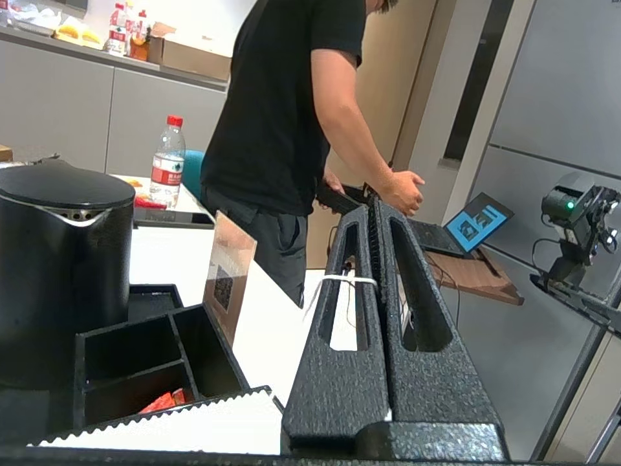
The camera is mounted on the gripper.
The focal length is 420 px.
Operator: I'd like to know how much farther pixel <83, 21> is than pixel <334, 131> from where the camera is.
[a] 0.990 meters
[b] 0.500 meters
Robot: a
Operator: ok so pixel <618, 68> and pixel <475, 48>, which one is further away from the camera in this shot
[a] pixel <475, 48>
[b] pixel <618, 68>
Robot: a
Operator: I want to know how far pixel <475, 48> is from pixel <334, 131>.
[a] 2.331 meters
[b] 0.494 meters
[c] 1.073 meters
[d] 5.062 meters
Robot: a
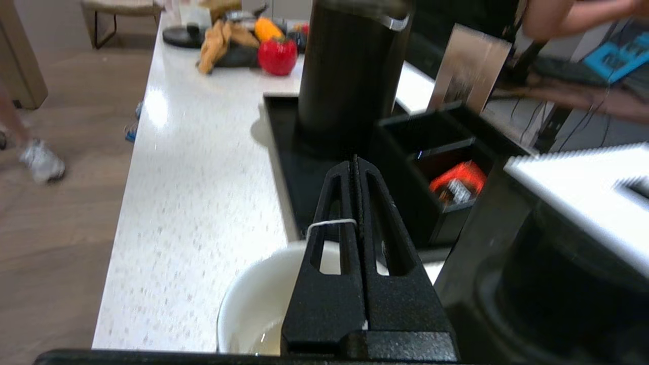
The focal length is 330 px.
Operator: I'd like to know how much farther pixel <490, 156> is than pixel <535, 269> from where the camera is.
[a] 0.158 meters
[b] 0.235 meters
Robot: a
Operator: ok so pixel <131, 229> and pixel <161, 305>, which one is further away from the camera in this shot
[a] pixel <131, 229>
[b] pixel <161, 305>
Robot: a
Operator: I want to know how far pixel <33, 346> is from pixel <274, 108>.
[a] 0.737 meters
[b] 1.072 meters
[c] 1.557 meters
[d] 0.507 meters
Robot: b
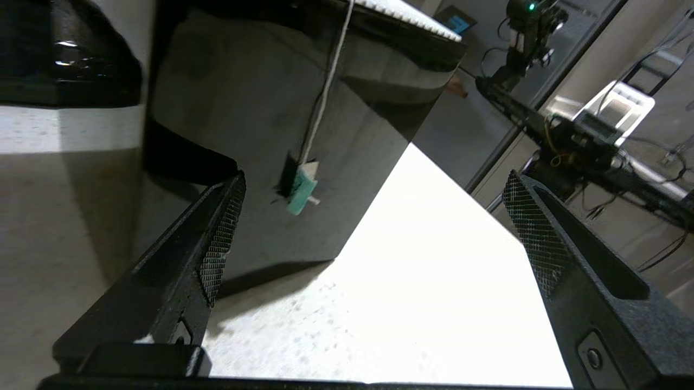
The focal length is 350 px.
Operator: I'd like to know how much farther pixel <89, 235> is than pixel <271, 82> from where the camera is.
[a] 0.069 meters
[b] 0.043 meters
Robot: a
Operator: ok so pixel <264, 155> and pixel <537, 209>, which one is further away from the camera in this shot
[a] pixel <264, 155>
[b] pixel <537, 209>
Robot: a
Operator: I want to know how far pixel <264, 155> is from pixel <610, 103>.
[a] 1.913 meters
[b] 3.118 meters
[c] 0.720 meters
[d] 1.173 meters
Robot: d
